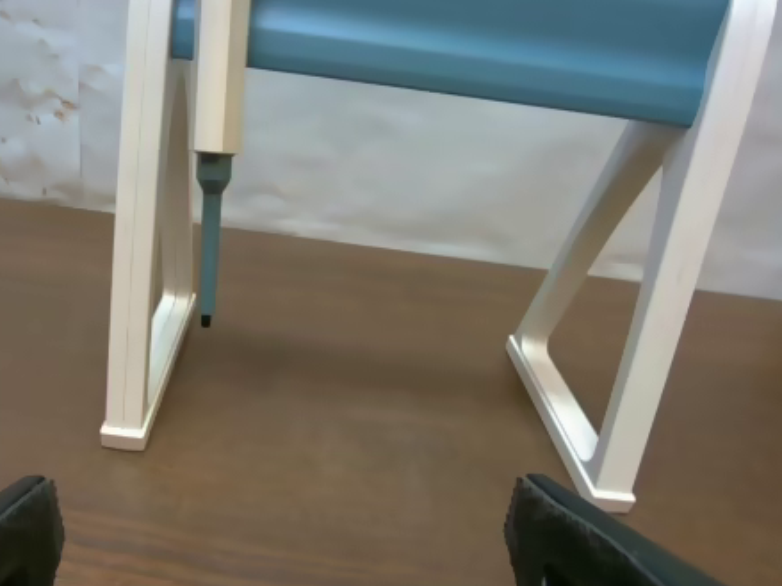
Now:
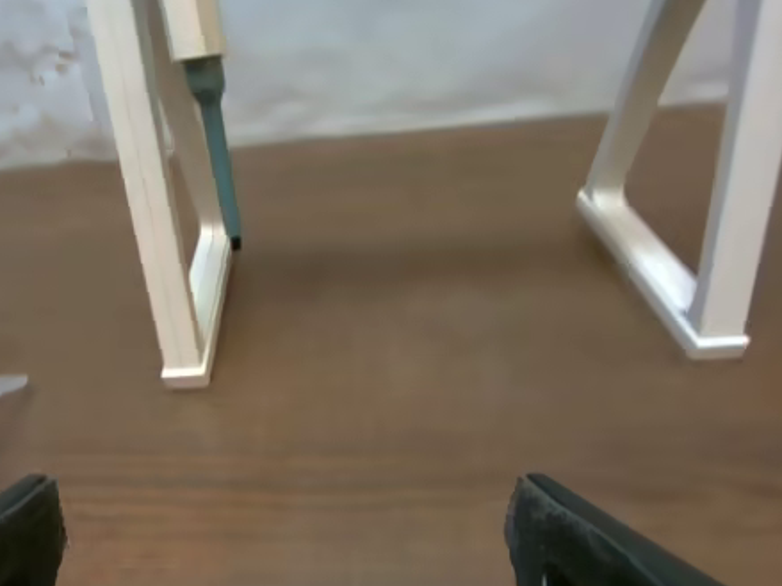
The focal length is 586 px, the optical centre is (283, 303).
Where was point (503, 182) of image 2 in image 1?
[446, 312]
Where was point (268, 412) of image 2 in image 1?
[198, 487]
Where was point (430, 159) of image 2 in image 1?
[385, 276]
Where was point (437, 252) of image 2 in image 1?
[379, 363]
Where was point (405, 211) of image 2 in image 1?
[355, 319]
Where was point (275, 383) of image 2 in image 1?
[209, 460]
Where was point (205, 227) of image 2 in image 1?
[168, 294]
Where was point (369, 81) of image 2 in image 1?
[343, 194]
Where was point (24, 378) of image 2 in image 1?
out of view
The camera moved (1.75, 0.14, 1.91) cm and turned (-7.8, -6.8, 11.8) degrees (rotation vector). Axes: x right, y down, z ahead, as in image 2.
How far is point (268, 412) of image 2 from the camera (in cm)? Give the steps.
Same point in image 1: (198, 487)
Lens distortion: small
With the camera's turn undone = (198, 487) rotated by (7.8, 6.8, -11.8) degrees = (299, 408)
Shift in x = 299 − 268 = 31 px
Pixels from centre = 299 − 283 = 16 px
Depth = (focal length × move right − pixels from centre × move ahead) / shift = (586 × 1.75 − 16 × 1.91) / 31 = (1025.5 − 30.56) / 31 = 994.94 / 31 = 32.1 cm
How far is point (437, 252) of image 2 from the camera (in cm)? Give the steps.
Same point in image 1: (379, 363)
Lens distortion: small
With the camera's turn undone = (379, 363) rotated by (7.8, 6.8, -11.8) degrees = (454, 255)
Shift in x = 454 − 437 = 17 px
Pixels from centre = 454 − 283 = 171 px
Depth = (focal length × move right − pixels from centre × move ahead) / shift = (586 × 1.75 − 171 × 1.91) / 17 = (1025.5 − 326.61) / 17 = 698.89 / 17 = 41.1 cm
